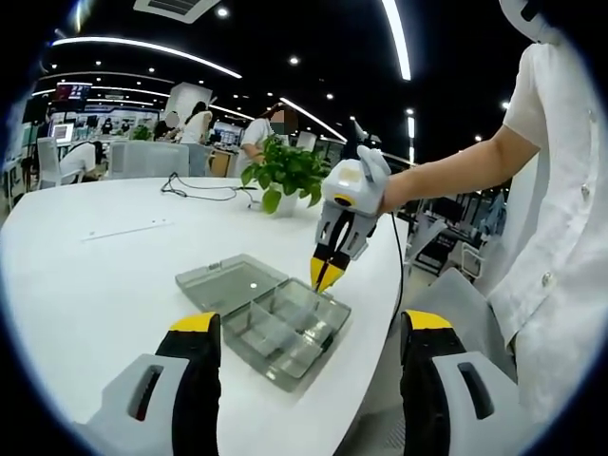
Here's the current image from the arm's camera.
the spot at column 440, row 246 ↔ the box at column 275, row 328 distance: 3.00 m
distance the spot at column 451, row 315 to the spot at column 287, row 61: 4.23 m
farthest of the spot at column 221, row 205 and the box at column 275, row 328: The spot at column 221, row 205
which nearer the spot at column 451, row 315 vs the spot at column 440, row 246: The spot at column 451, row 315
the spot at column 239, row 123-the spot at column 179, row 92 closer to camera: The spot at column 179, row 92
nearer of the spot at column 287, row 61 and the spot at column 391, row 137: The spot at column 287, row 61
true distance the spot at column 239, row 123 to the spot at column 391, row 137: 4.34 m
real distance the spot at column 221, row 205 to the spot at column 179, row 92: 5.42 m
